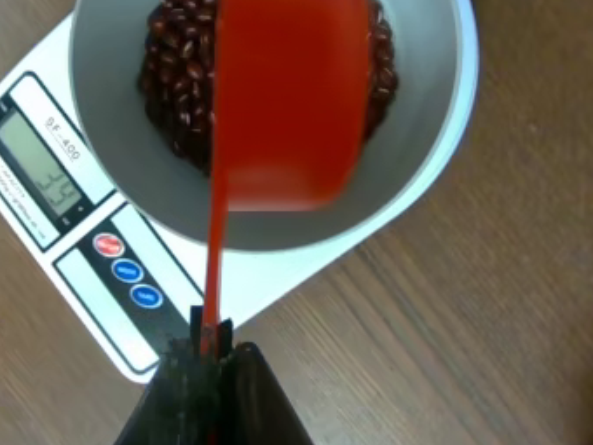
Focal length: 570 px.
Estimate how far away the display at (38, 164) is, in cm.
26.7
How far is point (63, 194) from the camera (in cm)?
26.1
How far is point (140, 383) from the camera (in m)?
0.267
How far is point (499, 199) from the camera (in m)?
0.242
